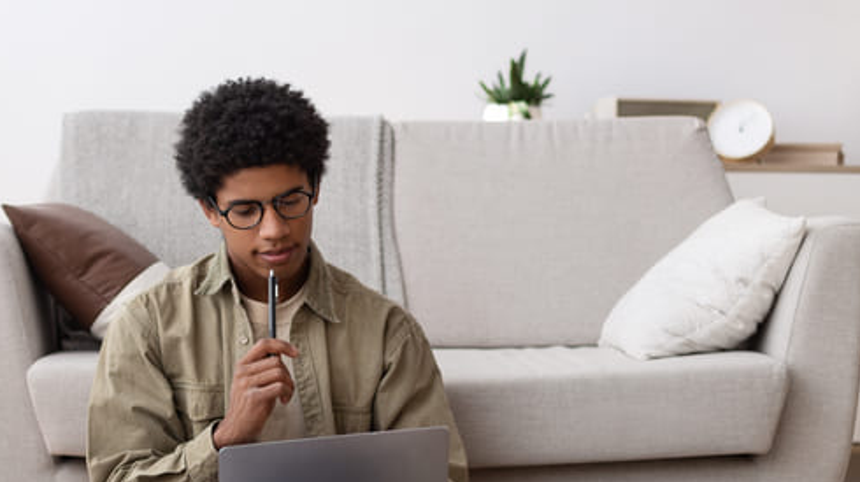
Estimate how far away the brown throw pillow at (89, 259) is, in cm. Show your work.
Opposite edges: (3, 205), (107, 307)
Actual span ≈ 26.1 cm
Span in pixels = √((107 - 3)² + (307 - 205)²) = 146 px
Focal length ≈ 1470 px
Distance = focal length × actual span / span in pixels = 1470 × 26.1 / 146 = 262.8 cm
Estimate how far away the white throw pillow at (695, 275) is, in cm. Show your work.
Opposite edges: (641, 359), (787, 215)
Actual span ≈ 36.4 cm
Span in pixels = √((787 - 641)² + (359 - 215)²) = 205 px
Distance = focal length × actual span / span in pixels = 1470 × 36.4 / 205 = 261.0 cm
